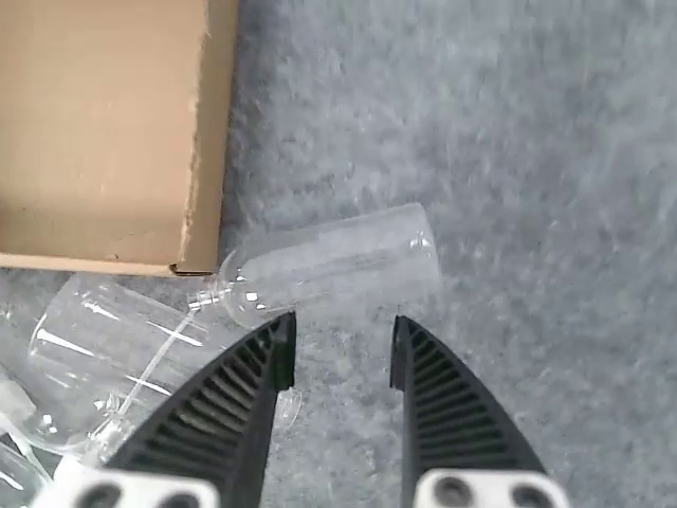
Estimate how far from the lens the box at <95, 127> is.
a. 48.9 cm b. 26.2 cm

b. 26.2 cm

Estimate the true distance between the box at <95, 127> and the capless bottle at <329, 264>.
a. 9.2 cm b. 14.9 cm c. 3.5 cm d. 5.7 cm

b. 14.9 cm

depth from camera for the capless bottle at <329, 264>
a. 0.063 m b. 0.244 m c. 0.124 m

b. 0.244 m

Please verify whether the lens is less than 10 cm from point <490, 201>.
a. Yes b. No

b. No

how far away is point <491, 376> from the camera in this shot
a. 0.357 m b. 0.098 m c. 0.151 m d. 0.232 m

d. 0.232 m

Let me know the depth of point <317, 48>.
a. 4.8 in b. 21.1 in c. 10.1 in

c. 10.1 in

